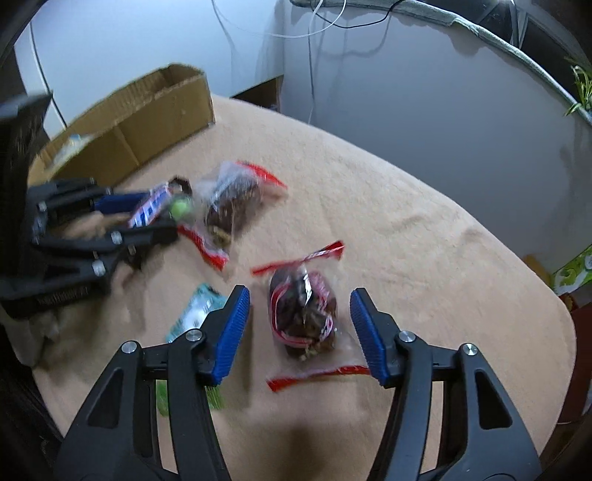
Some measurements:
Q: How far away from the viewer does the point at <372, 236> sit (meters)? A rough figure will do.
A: Around 0.15 m.
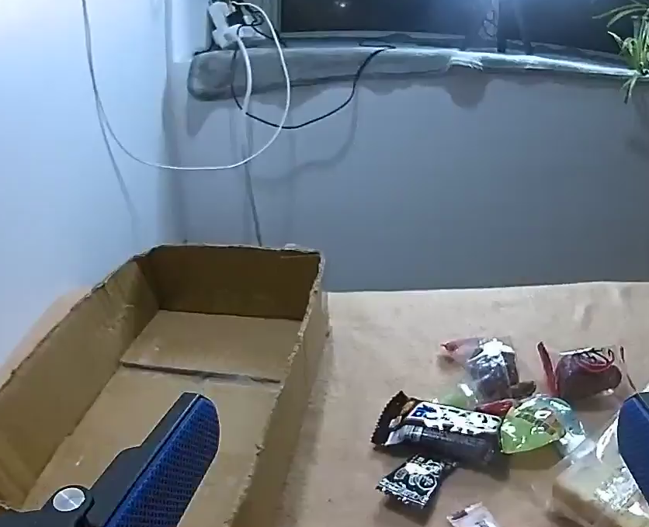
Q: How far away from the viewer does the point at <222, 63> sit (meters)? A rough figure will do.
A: Around 0.71 m.
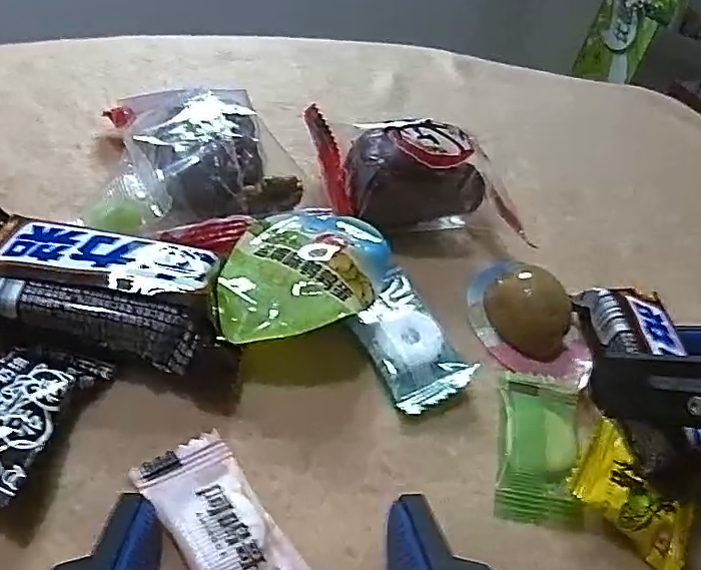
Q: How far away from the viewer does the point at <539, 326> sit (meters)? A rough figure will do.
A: Around 0.18 m.
